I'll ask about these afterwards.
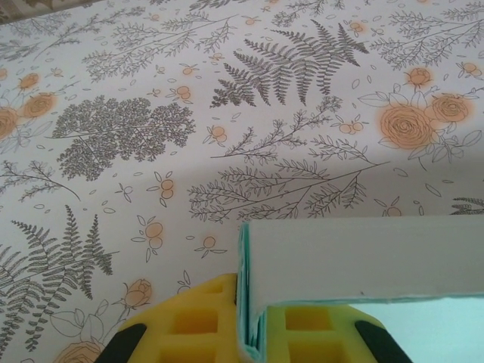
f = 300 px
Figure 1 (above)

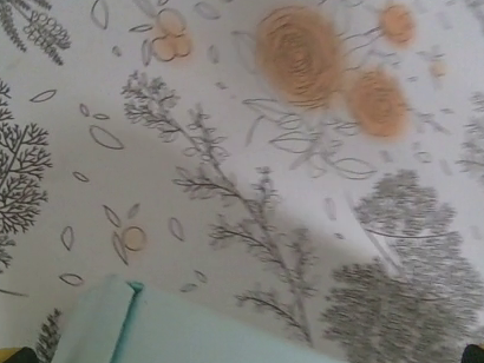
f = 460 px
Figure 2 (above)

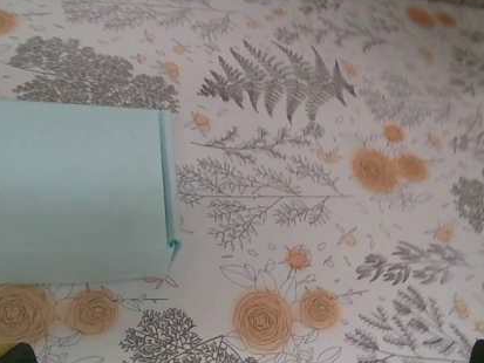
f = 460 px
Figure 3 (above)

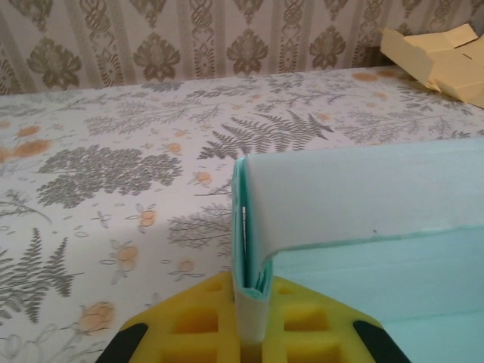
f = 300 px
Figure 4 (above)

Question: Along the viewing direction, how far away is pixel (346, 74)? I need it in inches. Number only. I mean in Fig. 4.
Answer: 18.7

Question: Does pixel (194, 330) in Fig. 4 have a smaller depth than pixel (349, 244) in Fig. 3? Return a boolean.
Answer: true

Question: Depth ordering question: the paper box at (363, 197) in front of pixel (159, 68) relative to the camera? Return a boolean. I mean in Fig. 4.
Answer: true

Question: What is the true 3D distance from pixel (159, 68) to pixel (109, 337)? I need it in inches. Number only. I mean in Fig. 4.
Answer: 15.6

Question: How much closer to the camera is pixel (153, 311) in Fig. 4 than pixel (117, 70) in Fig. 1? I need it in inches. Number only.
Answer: 8.9

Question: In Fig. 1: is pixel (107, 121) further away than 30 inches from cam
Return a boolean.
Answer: false

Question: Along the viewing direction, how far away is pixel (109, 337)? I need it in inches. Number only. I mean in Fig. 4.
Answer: 6.3

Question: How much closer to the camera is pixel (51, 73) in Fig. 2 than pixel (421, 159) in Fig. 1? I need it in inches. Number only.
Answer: 3.4

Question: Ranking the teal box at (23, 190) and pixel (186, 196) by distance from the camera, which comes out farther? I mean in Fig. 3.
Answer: pixel (186, 196)

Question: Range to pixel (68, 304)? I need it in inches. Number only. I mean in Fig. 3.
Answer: 10.5

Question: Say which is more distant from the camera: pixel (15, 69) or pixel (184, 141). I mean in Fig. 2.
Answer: pixel (184, 141)

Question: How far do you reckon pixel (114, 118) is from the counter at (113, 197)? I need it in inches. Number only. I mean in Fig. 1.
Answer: 3.1

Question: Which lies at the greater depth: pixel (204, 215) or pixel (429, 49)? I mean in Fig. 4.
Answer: pixel (429, 49)

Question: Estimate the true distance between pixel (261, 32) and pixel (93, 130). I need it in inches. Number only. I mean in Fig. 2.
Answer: 2.8

